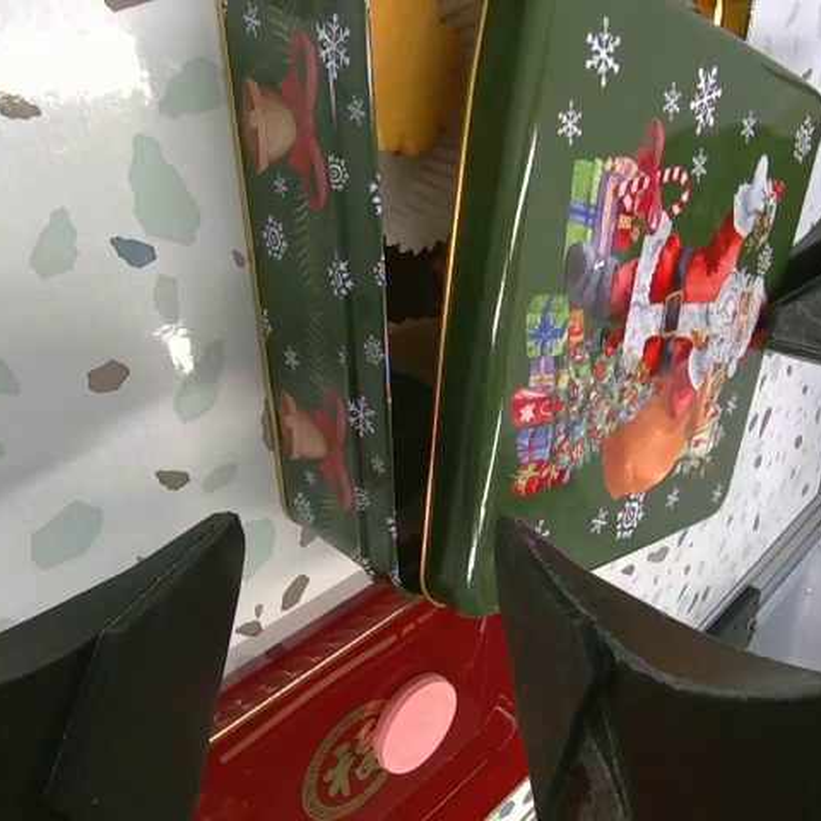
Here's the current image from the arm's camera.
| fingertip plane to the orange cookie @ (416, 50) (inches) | 4.3 |
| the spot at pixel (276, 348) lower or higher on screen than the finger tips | higher |
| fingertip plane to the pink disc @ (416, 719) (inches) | 0.5 |
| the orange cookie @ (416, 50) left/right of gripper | right |
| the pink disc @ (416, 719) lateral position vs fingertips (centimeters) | right by 1.4 |
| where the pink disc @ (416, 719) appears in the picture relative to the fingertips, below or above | below |
